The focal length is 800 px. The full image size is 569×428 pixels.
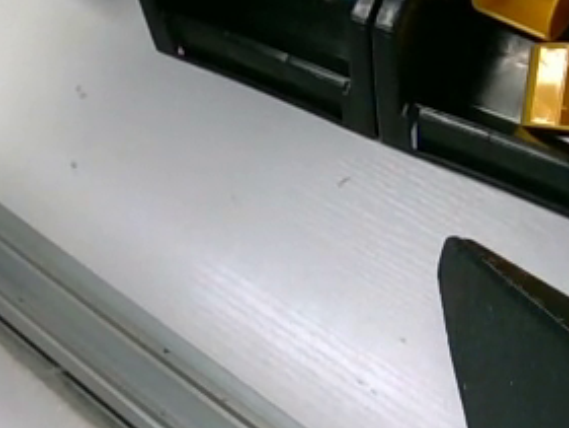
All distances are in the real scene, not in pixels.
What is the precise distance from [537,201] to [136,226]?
0.685 feet

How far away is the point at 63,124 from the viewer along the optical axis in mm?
437

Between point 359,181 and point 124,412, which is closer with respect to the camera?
point 359,181

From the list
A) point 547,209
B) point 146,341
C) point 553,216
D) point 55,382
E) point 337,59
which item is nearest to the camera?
point 547,209

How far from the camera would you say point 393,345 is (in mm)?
351

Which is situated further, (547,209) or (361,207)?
(361,207)

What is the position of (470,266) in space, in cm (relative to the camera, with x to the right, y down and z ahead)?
(3.0, 0.8, 13.2)

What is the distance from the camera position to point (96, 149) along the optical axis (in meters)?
0.43

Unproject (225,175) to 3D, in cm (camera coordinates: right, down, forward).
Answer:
(-2.9, -1.9, 38.9)

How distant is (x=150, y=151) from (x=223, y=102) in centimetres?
5.0

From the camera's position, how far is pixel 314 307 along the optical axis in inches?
14.48

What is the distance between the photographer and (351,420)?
14.20 inches

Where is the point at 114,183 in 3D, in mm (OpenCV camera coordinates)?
(-91, -16, 421)

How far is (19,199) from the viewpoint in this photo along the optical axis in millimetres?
455

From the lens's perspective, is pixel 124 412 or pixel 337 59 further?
pixel 124 412

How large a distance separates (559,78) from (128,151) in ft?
0.72

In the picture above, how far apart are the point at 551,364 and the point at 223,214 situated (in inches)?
11.71

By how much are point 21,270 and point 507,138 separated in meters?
0.30

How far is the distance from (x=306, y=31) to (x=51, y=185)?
0.18 m

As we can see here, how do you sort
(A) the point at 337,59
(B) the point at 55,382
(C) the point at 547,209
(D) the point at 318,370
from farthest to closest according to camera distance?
(B) the point at 55,382 > (D) the point at 318,370 > (A) the point at 337,59 > (C) the point at 547,209

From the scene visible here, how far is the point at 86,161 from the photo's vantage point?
430 millimetres

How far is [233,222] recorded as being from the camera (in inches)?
15.22

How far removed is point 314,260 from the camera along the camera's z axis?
36.7cm
